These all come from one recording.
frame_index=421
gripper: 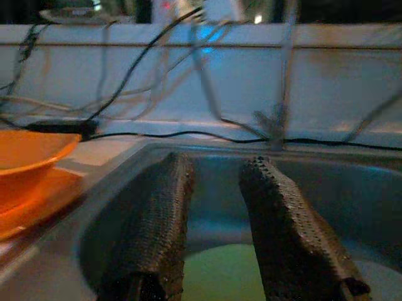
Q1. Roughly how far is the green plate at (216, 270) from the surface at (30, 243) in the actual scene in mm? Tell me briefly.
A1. About 267 millimeters apart.

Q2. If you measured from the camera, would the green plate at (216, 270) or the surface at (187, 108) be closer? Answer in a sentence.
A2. Pretty sure it's the green plate at (216, 270).

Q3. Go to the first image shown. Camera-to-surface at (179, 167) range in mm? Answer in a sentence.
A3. I'd estimate 86 millimeters.

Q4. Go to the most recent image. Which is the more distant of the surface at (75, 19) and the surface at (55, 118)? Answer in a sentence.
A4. The farther one is the surface at (55, 118).

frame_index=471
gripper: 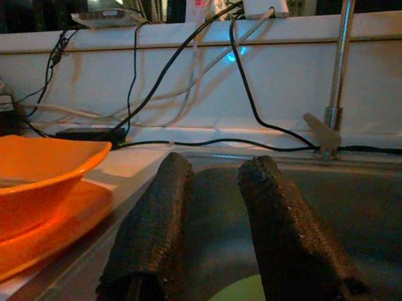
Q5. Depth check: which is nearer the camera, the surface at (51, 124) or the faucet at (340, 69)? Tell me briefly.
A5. The faucet at (340, 69), I think.

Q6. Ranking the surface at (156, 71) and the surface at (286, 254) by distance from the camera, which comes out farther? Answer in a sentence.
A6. The surface at (156, 71) is the farther one.

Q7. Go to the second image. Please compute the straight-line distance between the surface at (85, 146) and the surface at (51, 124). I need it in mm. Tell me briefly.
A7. 367 millimeters or so.

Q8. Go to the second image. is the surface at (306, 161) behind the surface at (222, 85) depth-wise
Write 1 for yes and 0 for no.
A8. 0

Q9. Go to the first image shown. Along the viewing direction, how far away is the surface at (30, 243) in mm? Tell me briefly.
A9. About 206 millimeters from the camera.

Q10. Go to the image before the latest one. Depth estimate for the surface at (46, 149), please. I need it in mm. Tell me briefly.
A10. Roughly 314 millimeters.

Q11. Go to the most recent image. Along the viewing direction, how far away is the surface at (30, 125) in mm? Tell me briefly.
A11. 531 millimeters or so.

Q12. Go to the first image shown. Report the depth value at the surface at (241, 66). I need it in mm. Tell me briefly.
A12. Depth: 497 millimeters.

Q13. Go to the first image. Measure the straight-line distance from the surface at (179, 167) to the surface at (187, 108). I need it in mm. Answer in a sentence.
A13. I get 468 millimeters.

